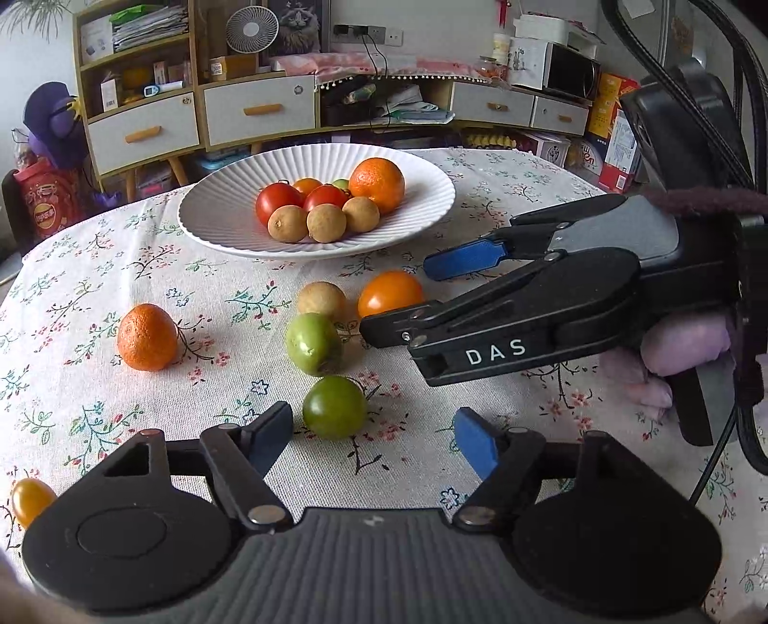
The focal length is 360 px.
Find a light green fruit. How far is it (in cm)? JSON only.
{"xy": [313, 343], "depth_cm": 16.2}
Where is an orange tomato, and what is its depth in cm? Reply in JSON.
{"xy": [389, 294], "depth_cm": 18.7}
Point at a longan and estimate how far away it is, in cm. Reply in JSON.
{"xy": [320, 299], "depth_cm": 18.9}
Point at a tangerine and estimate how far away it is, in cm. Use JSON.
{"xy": [146, 336], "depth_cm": 15.6}
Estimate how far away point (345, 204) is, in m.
0.230
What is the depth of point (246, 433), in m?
0.111
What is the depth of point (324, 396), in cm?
14.3
